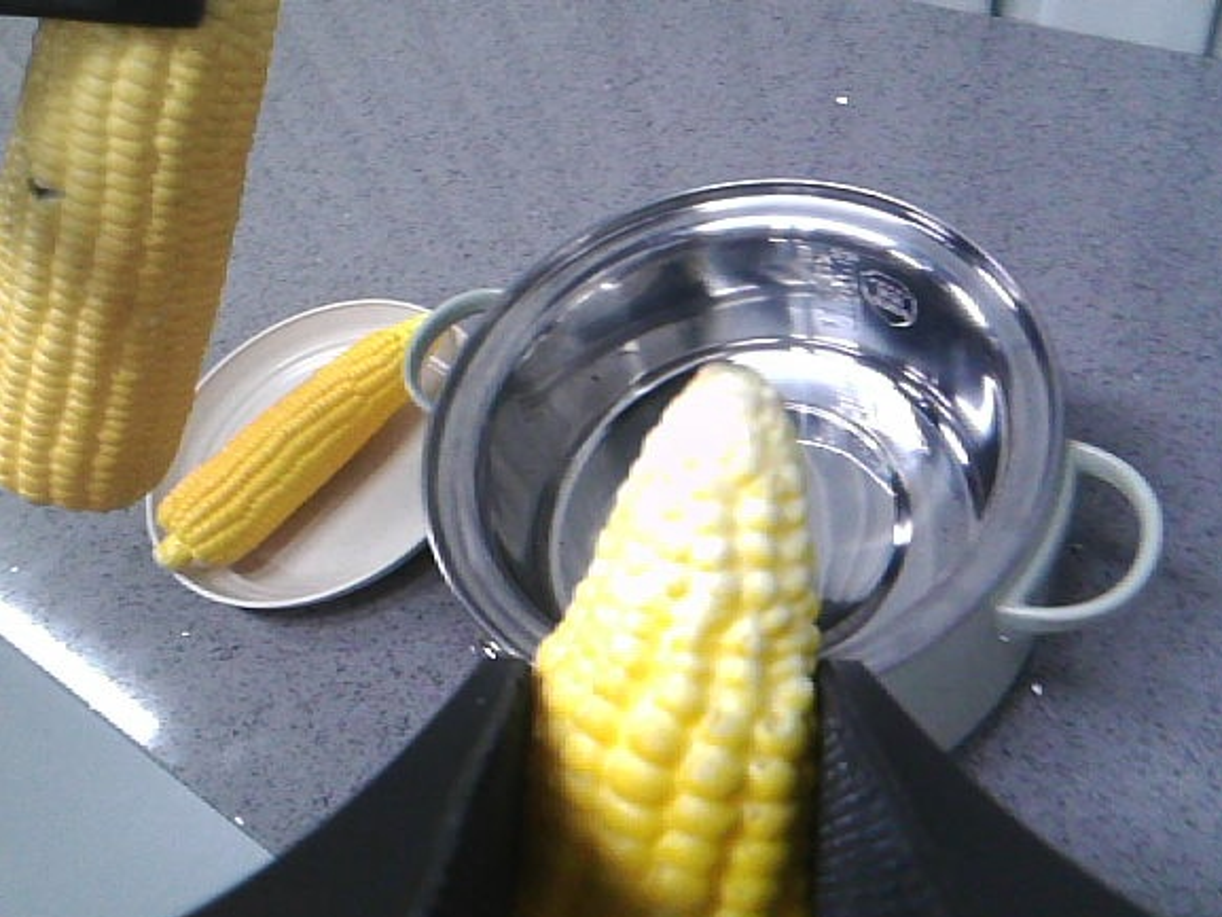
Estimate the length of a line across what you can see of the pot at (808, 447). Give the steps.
True span ≈ 30.1 cm
Edge pixels: (409, 364), (1159, 521)
Span in pixels = √((1159 - 409)² + (521 - 364)²) = 766 px
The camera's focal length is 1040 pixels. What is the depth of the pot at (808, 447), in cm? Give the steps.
Distance = focal length · true span / span in pixels = 1040 · 30.1 / 766 = 40.9 cm
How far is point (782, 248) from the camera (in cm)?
43.5
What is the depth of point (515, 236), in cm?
65.5
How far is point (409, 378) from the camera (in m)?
0.44
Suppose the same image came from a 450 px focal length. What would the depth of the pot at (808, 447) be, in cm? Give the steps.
Distance = focal length · true span / span in pixels = 450 · 30.1 / 766 = 17.7 cm
